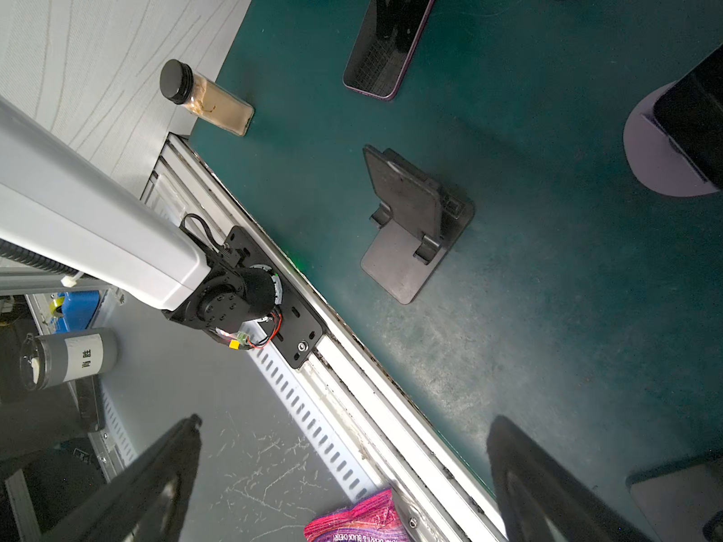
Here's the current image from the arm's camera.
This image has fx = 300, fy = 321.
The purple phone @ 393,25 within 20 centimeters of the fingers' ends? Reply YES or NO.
NO

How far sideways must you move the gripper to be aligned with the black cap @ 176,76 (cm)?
Should be 18.8 centimeters to the left.

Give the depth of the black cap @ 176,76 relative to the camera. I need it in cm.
Close to 34.4 centimeters.

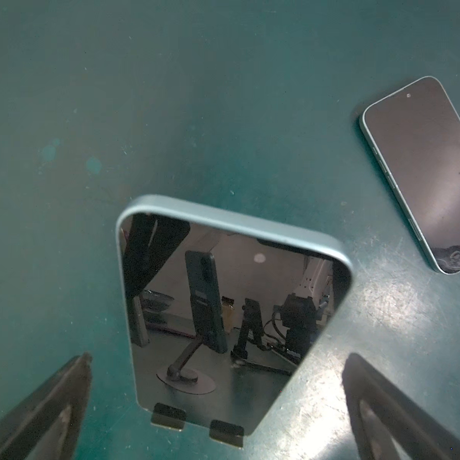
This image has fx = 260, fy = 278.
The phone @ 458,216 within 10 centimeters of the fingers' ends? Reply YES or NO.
NO

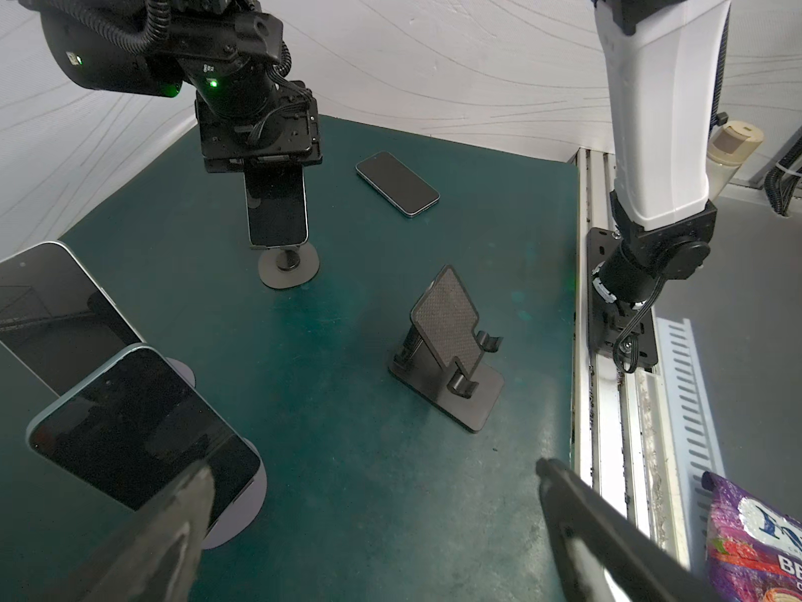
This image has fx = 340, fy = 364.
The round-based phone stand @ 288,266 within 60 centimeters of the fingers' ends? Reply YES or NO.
YES

